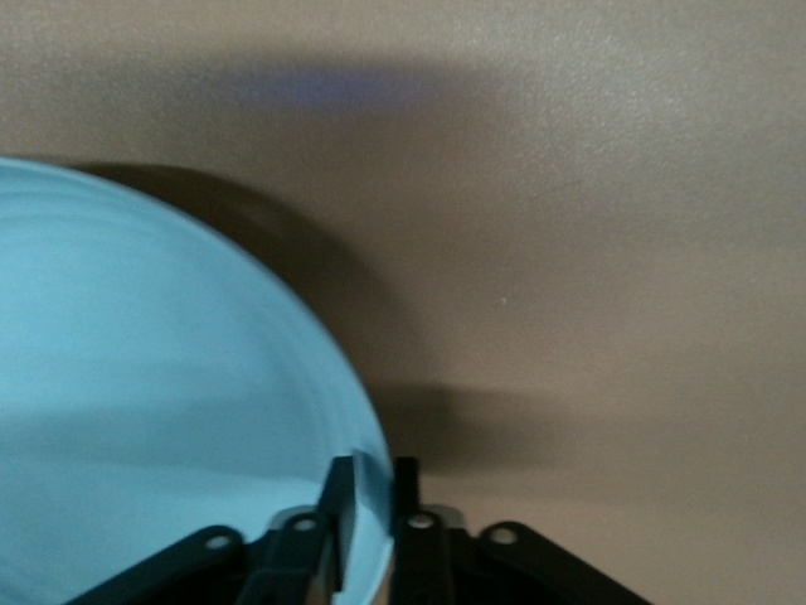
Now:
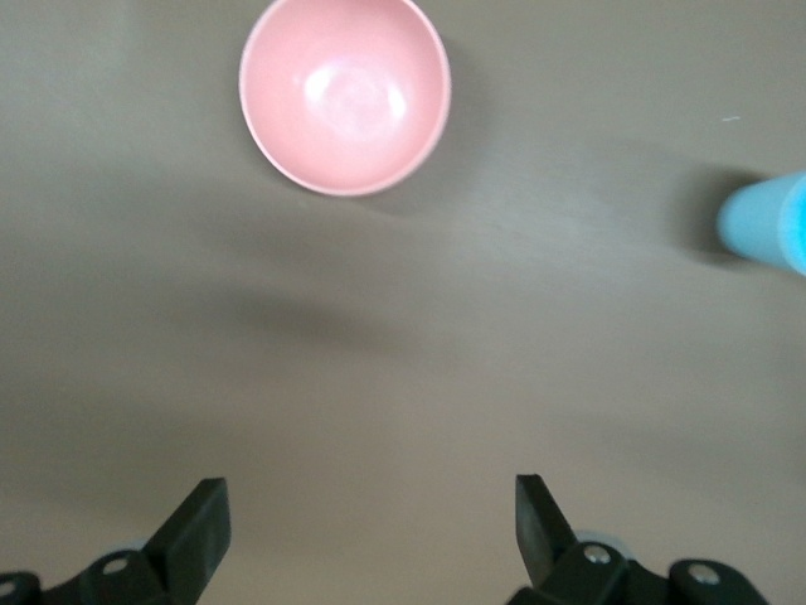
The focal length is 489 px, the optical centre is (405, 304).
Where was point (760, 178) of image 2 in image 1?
out of view
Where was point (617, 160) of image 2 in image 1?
out of view
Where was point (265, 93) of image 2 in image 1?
out of view
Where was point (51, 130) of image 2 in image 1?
out of view
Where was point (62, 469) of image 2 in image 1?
out of view
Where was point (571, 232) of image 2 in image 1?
out of view
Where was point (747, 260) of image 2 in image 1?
out of view
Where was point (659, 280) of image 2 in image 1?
[620, 84]
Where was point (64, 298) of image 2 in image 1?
out of view
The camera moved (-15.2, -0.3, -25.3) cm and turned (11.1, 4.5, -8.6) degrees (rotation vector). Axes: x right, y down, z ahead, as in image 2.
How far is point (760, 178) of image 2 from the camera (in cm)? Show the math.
Match in image 1: out of view, so can't triangulate
Depth by eye ≈ 37.0 cm
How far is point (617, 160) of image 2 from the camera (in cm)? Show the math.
Match in image 1: out of view, so can't triangulate
Depth by eye ≈ 37.0 cm
